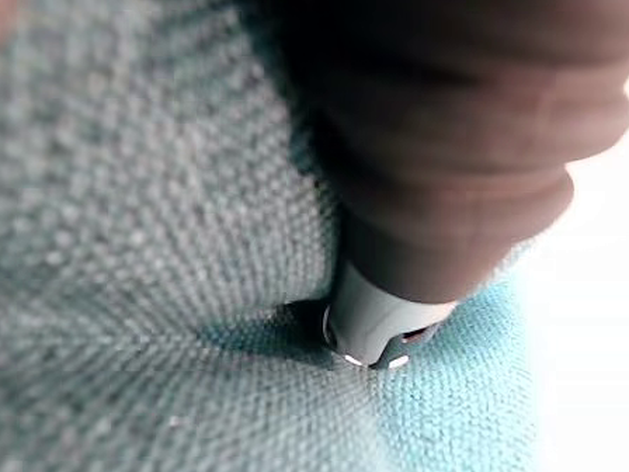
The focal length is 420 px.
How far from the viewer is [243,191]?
0.068 m

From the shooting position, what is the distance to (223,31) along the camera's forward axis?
0.065 meters

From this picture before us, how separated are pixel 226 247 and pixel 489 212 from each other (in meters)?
0.041

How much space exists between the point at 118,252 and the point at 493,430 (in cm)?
8.2

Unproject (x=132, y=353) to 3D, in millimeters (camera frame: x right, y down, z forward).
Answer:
(-33, 21, 73)

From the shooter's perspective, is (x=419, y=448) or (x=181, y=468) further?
(x=419, y=448)

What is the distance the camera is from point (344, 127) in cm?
6.6

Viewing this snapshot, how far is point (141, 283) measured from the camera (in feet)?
0.229

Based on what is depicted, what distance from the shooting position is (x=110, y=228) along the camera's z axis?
65 millimetres

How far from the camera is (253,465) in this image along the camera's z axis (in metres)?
0.068

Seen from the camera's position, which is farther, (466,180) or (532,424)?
(532,424)

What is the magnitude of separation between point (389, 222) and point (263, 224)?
2.1 centimetres

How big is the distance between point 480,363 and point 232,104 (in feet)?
0.255

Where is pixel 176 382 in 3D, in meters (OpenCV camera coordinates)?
(-0.024, 0.026, 0.071)

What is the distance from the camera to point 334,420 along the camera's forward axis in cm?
7.9

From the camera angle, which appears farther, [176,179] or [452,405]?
[452,405]

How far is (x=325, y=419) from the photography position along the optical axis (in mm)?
78

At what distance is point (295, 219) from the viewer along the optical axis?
7.3 centimetres

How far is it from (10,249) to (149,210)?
2.2 centimetres

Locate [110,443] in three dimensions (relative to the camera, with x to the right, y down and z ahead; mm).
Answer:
(-31, 32, 62)
